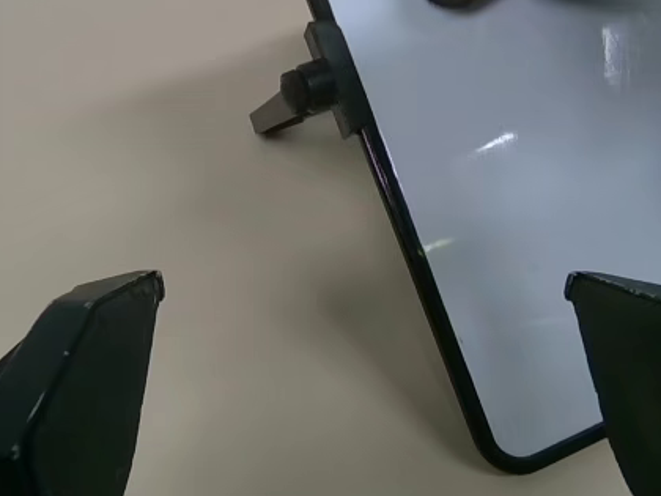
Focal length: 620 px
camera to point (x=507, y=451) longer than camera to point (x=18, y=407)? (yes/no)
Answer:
Yes.
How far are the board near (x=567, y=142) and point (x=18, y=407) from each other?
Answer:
16.3 centimetres.
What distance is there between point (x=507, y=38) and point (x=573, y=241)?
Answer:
6.2 centimetres.
